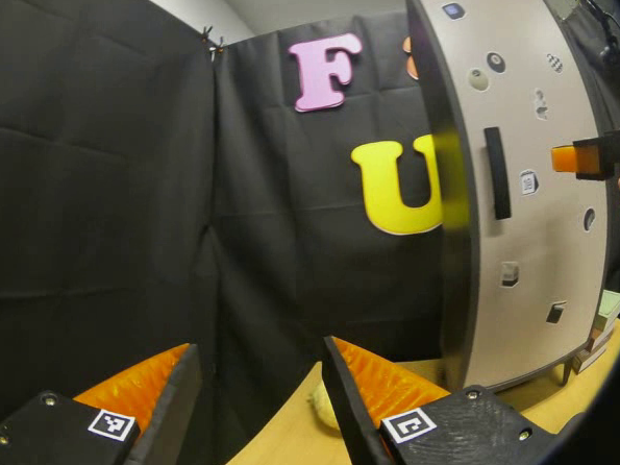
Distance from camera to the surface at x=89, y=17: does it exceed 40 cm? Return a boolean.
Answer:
True
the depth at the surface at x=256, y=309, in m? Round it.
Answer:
1.10 m
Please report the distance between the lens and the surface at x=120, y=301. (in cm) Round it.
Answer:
83 cm
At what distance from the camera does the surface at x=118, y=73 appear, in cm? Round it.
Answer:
84 cm
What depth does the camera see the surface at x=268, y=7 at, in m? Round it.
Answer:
2.31 m
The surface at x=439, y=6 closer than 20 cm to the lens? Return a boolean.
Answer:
False
